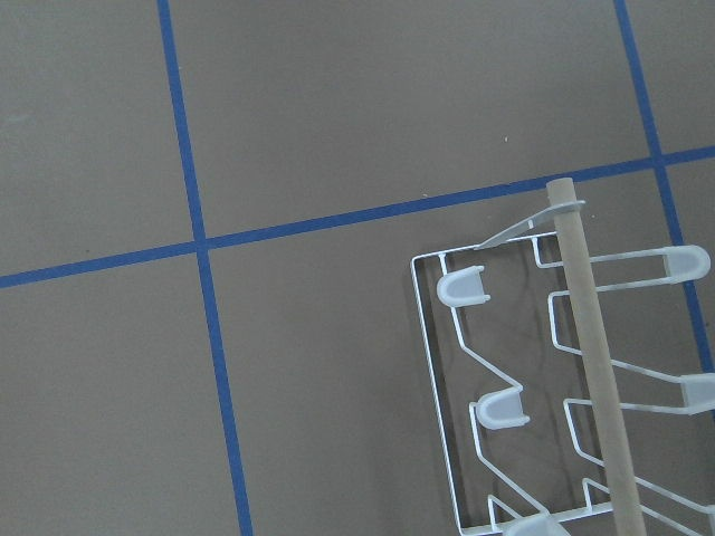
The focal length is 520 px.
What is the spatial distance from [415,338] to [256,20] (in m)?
0.32

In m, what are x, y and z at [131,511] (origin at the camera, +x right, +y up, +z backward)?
(-0.191, -0.204, -0.436)

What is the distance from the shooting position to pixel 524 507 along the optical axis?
0.43 metres

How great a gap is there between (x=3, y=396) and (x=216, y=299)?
0.661 feet

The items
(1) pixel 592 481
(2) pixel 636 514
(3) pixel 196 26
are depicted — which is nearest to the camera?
(2) pixel 636 514

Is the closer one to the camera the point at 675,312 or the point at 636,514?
the point at 636,514

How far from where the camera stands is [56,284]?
1.485 feet

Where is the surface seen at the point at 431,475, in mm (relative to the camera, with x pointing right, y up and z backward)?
(62, -171, -432)

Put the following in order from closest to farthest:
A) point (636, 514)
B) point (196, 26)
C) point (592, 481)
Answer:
point (636, 514) → point (592, 481) → point (196, 26)

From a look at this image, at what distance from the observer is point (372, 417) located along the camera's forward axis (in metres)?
0.44

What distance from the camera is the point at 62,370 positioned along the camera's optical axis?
447 millimetres

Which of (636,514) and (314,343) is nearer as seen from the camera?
(636,514)

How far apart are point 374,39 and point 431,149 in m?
0.11

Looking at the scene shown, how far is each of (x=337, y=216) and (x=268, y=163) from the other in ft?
0.25

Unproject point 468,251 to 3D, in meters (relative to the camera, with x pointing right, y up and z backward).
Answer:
(0.096, 0.016, -0.447)

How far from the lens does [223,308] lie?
1.472 ft

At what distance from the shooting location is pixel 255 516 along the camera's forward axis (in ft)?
1.42

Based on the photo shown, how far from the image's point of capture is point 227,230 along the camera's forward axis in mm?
454

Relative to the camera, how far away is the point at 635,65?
0.46 m

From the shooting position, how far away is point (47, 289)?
1.484ft

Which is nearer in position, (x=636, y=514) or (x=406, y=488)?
(x=636, y=514)

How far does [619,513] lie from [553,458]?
6.64 inches

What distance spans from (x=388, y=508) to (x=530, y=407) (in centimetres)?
14.6
